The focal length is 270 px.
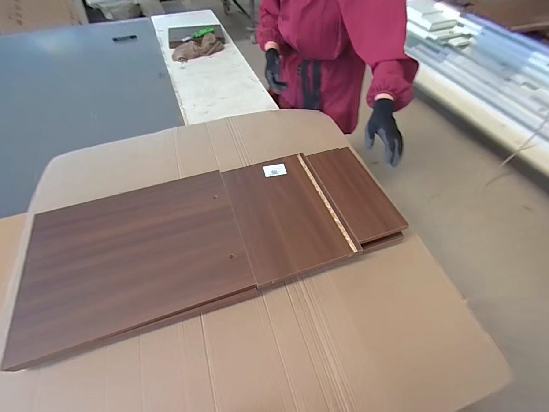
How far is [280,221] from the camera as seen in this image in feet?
2.104

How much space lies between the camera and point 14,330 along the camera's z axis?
48.0 cm

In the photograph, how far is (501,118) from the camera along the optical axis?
1755 millimetres

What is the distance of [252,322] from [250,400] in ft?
0.434

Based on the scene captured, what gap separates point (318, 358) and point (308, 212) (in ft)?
1.035

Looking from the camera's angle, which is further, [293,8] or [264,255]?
[293,8]

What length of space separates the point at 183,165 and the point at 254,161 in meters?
0.220

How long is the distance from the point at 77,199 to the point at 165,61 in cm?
100.3

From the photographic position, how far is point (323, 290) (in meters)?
0.596

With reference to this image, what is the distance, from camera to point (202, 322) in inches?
21.76

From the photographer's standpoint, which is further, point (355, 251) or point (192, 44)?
point (192, 44)

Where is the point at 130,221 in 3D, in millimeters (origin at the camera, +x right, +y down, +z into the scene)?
(-353, 38, 646)

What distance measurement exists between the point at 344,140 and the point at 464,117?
1708 mm

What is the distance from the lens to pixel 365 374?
1.680 ft

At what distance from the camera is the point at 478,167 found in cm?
194.7

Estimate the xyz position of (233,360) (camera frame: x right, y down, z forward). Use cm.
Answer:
(-8.0, 30.2, 51.8)

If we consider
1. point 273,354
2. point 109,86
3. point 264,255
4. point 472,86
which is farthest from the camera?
point 472,86

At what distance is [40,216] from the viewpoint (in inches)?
24.32

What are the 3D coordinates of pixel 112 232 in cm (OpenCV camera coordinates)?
(-37.7, 6.1, 61.4)

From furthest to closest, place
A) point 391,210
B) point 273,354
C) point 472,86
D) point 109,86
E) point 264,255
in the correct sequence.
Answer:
point 472,86 > point 109,86 > point 391,210 > point 264,255 > point 273,354

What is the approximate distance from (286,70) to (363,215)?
2.514 feet

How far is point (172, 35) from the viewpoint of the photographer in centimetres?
158.5

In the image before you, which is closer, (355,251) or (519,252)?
(355,251)
